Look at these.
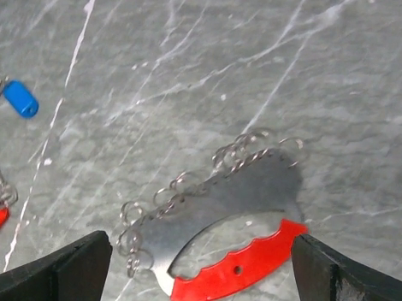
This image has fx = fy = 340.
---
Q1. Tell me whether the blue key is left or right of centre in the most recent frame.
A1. left

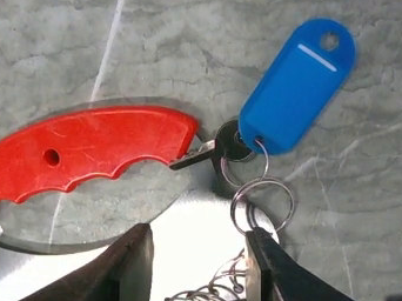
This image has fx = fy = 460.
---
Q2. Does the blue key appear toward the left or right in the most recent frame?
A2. right

